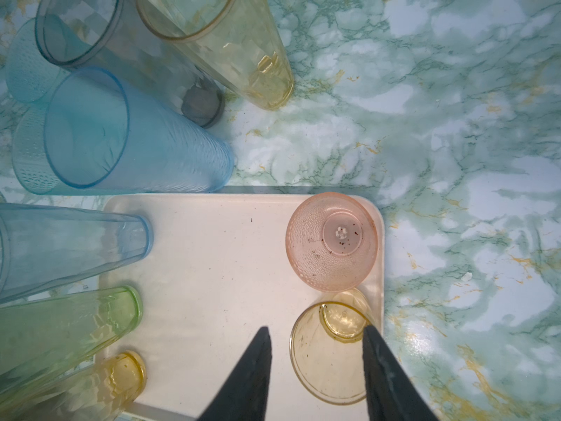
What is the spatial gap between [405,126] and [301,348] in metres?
0.229

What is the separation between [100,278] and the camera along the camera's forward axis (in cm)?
37.6

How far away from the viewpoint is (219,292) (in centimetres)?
31.1

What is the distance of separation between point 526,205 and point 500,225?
0.029 m

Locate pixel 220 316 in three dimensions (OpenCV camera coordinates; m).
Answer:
(-0.071, 0.123, 0.310)

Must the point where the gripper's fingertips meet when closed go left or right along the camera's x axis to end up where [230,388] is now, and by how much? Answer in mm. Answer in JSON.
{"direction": "left", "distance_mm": 26}

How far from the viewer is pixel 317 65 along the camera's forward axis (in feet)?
0.886

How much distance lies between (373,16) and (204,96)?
218mm

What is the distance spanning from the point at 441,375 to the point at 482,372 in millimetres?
38

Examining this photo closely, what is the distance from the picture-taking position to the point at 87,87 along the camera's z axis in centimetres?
20.5

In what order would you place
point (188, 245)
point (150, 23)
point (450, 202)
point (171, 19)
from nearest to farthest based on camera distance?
point (150, 23)
point (171, 19)
point (450, 202)
point (188, 245)

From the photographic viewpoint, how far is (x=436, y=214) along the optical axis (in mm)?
221

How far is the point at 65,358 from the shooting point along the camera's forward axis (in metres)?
0.273

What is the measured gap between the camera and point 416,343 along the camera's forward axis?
8.94 inches

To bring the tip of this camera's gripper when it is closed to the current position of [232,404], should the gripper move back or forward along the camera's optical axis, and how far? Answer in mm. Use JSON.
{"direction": "back", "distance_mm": 35}

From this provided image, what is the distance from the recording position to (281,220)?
28.1cm

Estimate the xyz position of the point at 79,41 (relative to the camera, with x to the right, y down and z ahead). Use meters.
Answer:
(-0.168, -0.135, 0.227)

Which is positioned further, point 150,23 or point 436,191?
point 436,191

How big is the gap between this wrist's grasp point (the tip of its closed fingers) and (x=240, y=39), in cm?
18.6

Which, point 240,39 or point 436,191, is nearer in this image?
point 240,39

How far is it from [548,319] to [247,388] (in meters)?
0.288

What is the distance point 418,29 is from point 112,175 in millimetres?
310

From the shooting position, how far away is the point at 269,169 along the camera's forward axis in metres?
0.291

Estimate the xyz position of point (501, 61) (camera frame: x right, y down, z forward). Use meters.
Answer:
(0.219, -0.139, 0.200)

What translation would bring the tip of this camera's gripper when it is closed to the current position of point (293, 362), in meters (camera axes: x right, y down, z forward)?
(-0.002, 0.067, 0.098)

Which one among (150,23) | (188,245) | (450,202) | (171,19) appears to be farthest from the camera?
(188,245)
